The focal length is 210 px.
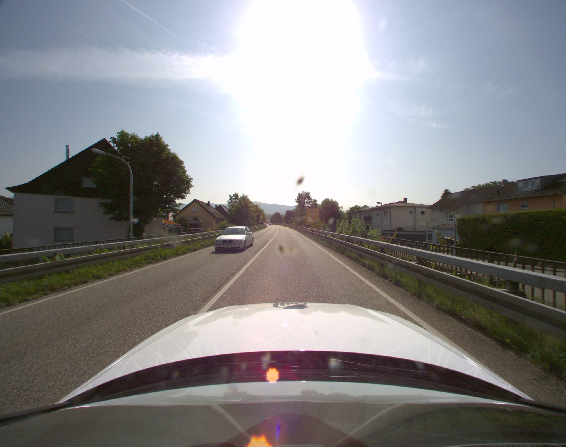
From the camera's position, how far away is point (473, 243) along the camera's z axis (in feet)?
56.0

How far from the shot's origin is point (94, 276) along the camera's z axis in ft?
19.9

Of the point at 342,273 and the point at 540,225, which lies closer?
the point at 342,273

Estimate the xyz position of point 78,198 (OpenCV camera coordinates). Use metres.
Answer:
(-21.93, -2.44, 22.31)

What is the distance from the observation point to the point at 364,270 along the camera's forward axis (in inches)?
268

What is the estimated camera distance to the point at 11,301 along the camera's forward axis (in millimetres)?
4198

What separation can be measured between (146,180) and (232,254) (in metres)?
16.3

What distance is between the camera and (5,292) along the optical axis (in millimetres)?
4229

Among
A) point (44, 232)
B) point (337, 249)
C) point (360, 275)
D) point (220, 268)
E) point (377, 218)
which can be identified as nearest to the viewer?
point (360, 275)

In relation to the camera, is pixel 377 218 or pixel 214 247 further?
pixel 377 218

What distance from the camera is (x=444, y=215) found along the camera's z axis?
38343 millimetres

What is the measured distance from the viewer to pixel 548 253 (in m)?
12.7

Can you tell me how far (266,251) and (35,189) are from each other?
24.8 metres

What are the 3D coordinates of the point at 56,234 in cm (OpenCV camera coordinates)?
(-2319, 121, 2131)

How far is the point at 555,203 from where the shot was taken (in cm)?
2386

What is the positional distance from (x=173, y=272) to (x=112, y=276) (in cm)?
176

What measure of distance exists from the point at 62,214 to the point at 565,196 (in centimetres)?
5351

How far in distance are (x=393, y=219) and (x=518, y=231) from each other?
3875 cm

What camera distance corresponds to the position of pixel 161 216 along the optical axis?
23804 millimetres

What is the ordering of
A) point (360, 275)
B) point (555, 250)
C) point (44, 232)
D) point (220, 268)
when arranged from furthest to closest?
point (44, 232) → point (555, 250) → point (220, 268) → point (360, 275)

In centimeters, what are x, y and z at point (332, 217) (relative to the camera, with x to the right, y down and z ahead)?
(1462, -159, 6776)

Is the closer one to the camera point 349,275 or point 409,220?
point 349,275

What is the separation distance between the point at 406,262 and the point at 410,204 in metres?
57.3
